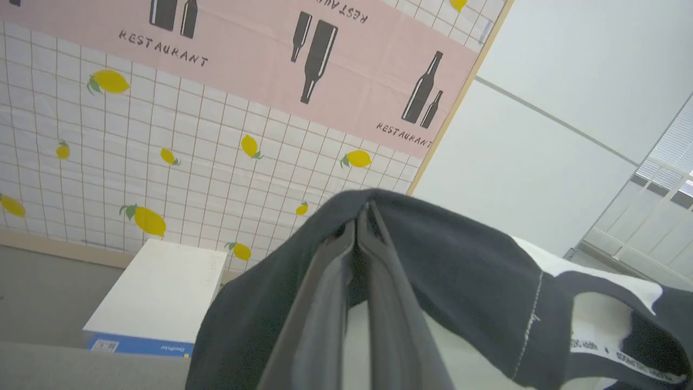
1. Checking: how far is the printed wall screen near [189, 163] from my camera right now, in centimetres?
~62.5 cm
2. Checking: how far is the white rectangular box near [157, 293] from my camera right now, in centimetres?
~58.8 cm
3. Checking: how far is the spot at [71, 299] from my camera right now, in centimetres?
~66.0 cm
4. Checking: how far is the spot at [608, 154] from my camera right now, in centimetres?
~102.0 cm
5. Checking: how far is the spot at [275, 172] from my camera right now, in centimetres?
~67.0 cm
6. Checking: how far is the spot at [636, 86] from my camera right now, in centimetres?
~87.7 cm
